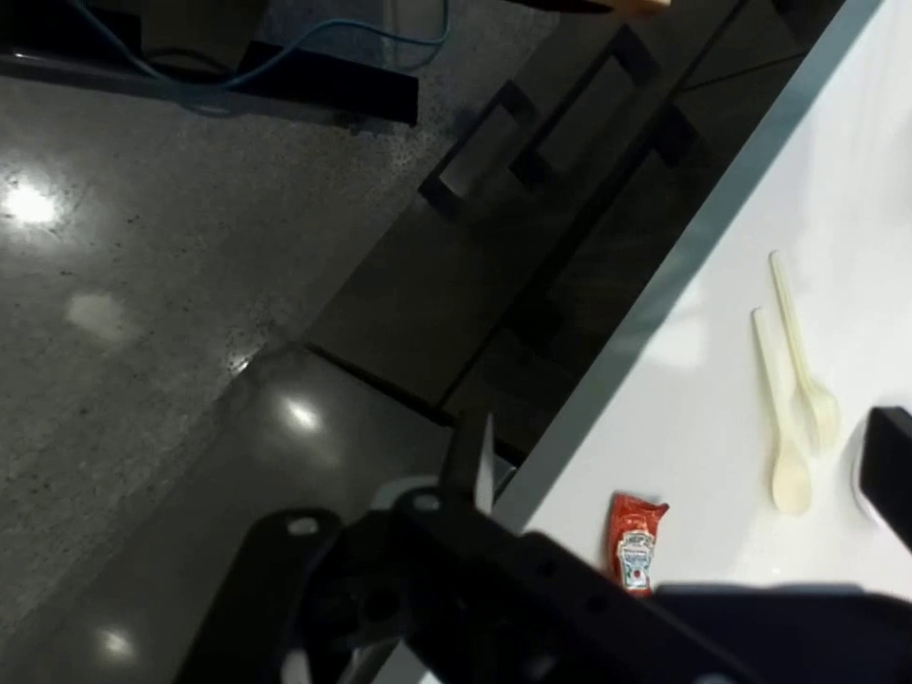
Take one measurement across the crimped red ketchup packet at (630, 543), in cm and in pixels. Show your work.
Real size ≈ 3.0 cm
Opposite edges: (605, 538), (654, 549)
Size in pixels = √((654 - 605)² + (549 - 538)²) = 50 px
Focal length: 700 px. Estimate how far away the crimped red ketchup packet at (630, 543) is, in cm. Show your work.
Depth = focal length · real size / size in pixels = 700 · 3.0 / 50 = 42.0 cm
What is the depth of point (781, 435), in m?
0.465
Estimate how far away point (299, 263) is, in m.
1.114
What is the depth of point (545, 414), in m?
0.438
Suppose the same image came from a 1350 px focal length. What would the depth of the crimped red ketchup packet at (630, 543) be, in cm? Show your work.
Depth = focal length · real size / size in pixels = 1350 · 3.0 / 50 = 81.0 cm
